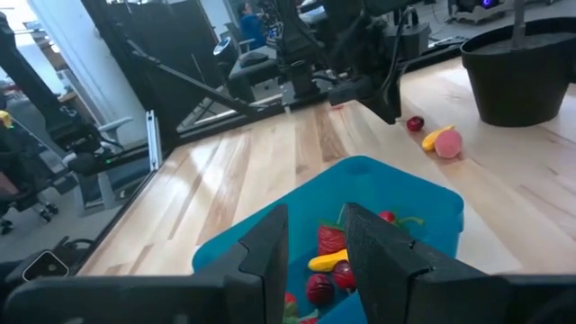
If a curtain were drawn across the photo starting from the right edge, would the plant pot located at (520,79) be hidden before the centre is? Yes
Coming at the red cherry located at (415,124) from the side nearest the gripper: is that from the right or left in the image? Left
